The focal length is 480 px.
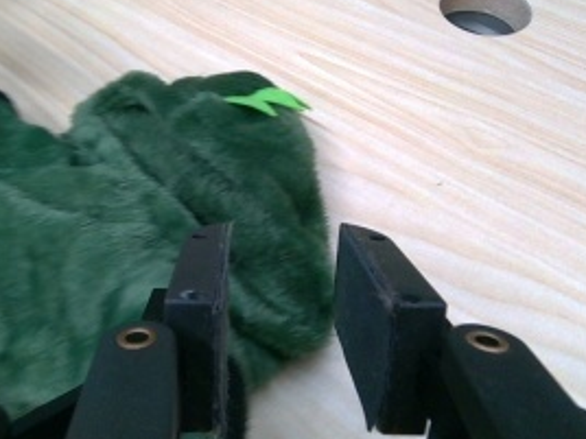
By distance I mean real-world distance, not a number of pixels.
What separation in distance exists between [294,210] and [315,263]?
0.81 inches

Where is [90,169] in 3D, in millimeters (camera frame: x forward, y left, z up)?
(165, 73, 18)

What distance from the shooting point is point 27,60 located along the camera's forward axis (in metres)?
0.253

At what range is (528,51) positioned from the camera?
267 mm

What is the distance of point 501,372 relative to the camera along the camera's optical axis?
0.066m

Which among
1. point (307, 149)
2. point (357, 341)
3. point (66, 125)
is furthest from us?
point (66, 125)

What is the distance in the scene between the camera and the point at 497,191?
0.216 m

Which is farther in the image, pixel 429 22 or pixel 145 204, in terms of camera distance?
pixel 429 22

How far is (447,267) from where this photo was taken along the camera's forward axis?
0.641ft

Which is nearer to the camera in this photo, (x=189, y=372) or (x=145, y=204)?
(x=189, y=372)

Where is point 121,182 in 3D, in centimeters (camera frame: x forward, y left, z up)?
(16.6, 6.2, 1.3)

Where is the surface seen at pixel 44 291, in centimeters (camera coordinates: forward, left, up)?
(13.8, 7.6, -2.2)

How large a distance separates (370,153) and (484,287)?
0.248 ft

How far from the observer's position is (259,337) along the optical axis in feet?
0.513

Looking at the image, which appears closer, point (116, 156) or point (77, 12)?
point (116, 156)

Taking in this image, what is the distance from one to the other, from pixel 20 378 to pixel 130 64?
0.180 metres

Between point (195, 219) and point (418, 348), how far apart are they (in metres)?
0.105

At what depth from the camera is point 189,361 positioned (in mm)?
72

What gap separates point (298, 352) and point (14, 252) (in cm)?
9.9

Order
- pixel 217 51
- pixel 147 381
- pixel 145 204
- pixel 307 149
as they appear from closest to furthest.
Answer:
pixel 147 381, pixel 145 204, pixel 307 149, pixel 217 51

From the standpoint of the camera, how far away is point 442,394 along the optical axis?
0.242ft

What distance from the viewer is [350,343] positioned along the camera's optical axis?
0.095 meters

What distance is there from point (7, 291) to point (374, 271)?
11.8 centimetres
